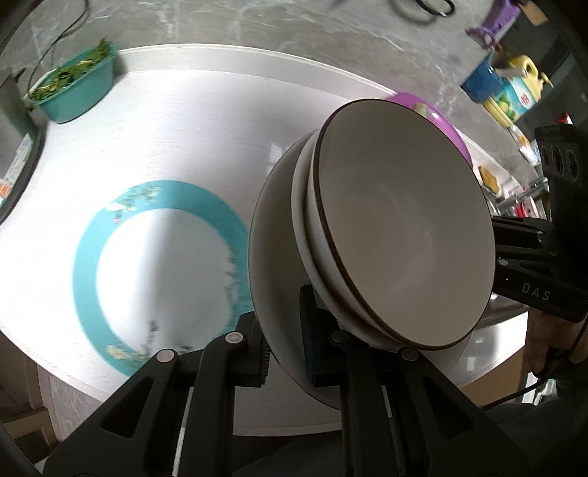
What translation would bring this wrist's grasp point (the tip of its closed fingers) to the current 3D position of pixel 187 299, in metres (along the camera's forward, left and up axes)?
(0.069, 0.096, -0.026)

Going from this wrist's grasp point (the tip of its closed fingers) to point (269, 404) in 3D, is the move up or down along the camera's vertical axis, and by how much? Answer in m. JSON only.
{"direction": "down", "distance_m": 0.134}

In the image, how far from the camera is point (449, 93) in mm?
342

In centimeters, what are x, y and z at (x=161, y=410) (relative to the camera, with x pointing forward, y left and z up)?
(4.0, 3.3, -4.5)

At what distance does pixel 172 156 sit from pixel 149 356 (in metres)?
0.23

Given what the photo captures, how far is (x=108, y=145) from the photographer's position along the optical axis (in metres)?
0.23

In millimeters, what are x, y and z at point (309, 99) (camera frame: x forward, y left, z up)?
(363, -41, 253)

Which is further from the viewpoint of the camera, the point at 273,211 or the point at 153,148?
the point at 153,148

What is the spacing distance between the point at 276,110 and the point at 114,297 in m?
0.34

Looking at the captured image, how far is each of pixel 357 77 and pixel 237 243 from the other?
15.50 inches

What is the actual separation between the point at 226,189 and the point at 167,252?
98 millimetres

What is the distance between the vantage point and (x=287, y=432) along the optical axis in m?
0.17

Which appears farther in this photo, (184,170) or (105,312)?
(184,170)

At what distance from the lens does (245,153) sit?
279mm

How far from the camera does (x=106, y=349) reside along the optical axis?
153 millimetres

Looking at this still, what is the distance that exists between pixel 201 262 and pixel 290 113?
0.27 meters

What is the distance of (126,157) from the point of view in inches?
9.16

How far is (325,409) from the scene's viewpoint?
191mm

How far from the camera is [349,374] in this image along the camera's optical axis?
5.4cm

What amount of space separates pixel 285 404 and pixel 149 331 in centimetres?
15.4

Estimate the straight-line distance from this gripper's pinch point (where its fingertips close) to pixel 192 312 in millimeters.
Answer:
118

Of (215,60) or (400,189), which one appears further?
(215,60)

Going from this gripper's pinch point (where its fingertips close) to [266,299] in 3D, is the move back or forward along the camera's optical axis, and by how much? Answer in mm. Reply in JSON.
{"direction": "back", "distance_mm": 46}

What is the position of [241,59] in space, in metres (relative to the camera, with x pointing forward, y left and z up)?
(0.323, 0.084, 0.330)

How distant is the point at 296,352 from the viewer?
0.261 feet

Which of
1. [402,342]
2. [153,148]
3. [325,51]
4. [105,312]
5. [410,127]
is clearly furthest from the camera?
[325,51]

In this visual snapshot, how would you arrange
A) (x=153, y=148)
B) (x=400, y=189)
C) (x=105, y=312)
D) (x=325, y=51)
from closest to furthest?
1. (x=400, y=189)
2. (x=105, y=312)
3. (x=153, y=148)
4. (x=325, y=51)
